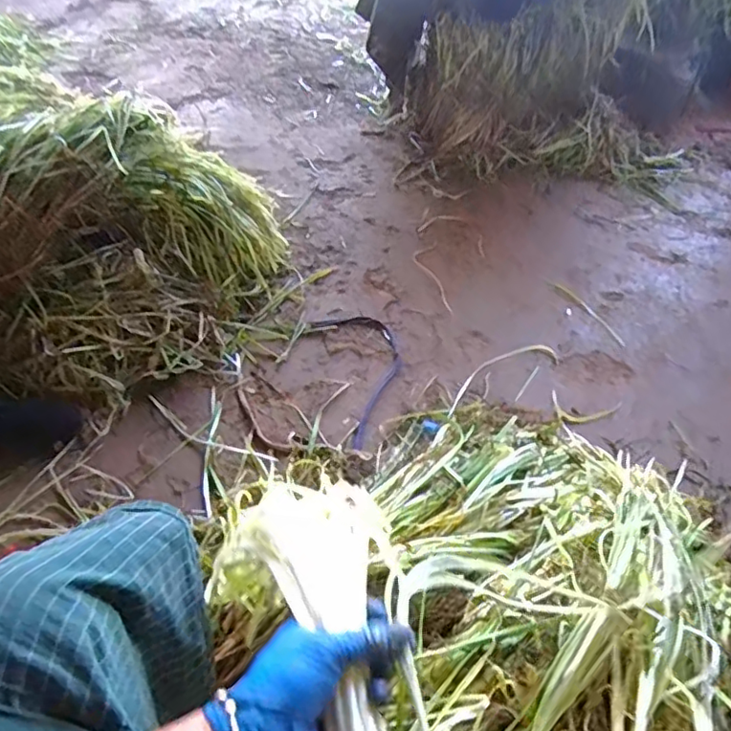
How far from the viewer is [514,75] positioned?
154.3 centimetres

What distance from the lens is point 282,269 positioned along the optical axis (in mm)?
1287

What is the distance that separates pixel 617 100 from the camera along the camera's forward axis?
5.860 feet

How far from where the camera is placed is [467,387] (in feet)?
3.511

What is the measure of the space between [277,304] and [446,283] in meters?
0.371

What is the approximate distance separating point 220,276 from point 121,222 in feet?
0.721

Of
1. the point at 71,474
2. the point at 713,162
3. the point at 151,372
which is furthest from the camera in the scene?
the point at 713,162

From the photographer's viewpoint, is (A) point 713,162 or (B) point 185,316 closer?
(B) point 185,316

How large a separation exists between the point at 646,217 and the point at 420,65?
776 millimetres

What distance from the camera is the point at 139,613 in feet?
1.361

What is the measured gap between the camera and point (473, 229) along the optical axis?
1.444m

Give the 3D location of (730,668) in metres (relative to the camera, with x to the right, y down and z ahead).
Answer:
(0.378, 0.314, 0.616)

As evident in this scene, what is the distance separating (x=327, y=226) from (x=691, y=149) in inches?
44.38

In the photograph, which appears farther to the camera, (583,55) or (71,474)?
(583,55)

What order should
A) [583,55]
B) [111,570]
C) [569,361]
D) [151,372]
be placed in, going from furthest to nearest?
1. [583,55]
2. [569,361]
3. [151,372]
4. [111,570]

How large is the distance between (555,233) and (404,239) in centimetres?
37.3

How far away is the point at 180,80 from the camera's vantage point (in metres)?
2.002

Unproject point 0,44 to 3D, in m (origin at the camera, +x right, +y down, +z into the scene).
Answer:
(-1.239, -1.089, 2.017)

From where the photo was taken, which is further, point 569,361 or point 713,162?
point 713,162

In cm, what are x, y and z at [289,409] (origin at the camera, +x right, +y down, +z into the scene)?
(-13.2, 7.6, 103.1)

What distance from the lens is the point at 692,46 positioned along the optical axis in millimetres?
1894

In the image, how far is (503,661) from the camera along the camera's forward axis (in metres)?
0.573

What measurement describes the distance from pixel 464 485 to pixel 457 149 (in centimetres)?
118.7
